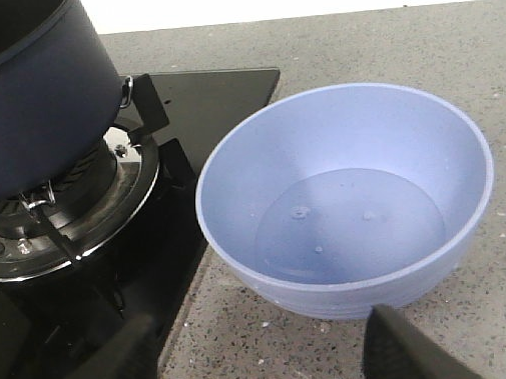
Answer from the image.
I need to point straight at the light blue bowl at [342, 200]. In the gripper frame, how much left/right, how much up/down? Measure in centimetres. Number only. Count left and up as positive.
-5.3, -3.2

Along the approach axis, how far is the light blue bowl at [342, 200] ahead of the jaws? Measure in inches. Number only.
7.7

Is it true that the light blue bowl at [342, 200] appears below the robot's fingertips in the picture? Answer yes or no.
no

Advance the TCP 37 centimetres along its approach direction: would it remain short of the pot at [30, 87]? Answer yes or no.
no

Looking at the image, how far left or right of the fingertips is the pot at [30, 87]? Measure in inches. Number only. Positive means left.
+5.1

